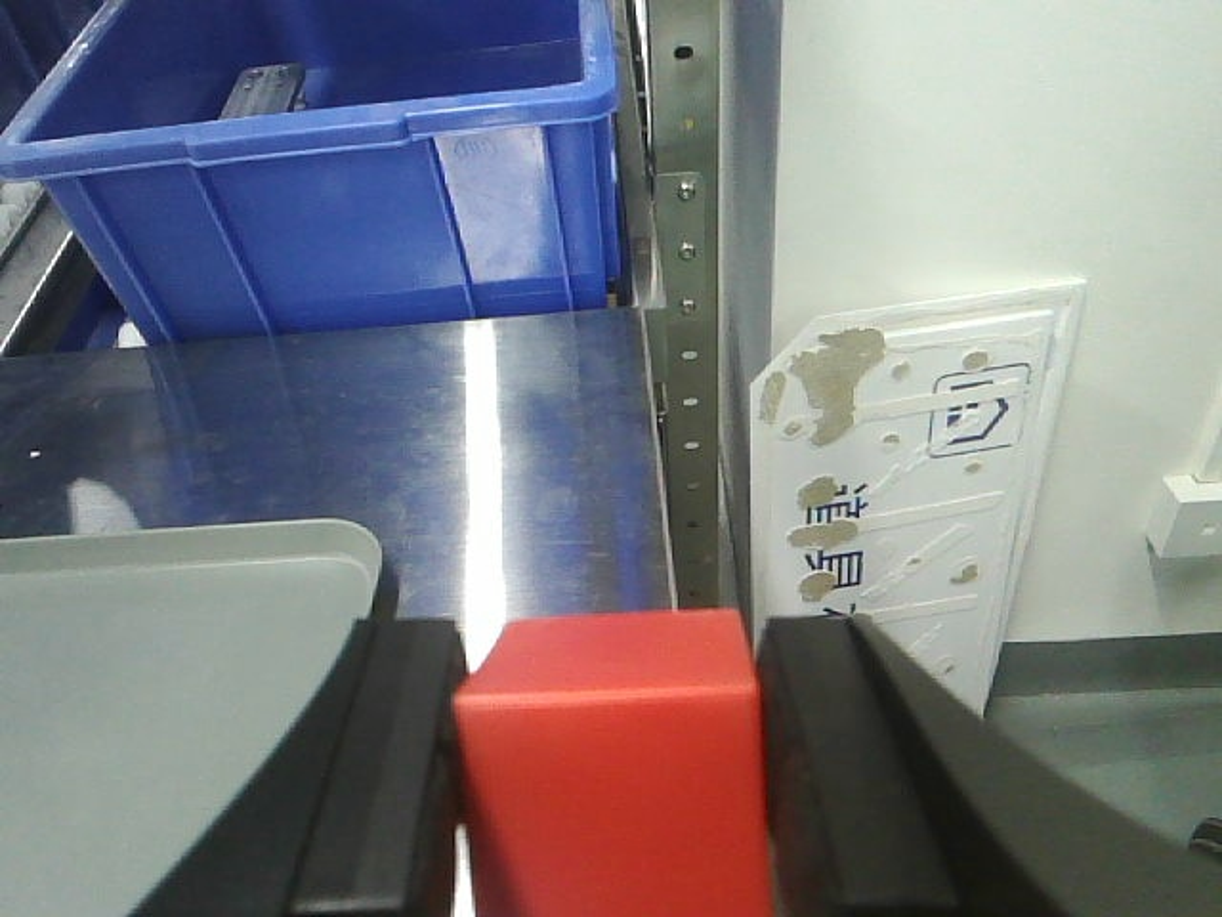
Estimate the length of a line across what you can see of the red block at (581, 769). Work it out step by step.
True size ≈ 3.2 cm
Opposite edges: (463, 775), (767, 760)
Apparent size = √((767 - 463)² + (775 - 760)²) = 304 px
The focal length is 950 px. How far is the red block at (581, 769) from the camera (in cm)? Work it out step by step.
Distance = focal length · true size / apparent size = 950 · 3.2 / 304 = 10.0 cm
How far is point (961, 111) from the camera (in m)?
0.74
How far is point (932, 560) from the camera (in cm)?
101.1
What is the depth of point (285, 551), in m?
0.43
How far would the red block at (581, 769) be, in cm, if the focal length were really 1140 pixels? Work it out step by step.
Distance = focal length · true size / apparent size = 1140 · 3.2 / 304 = 12.0 cm
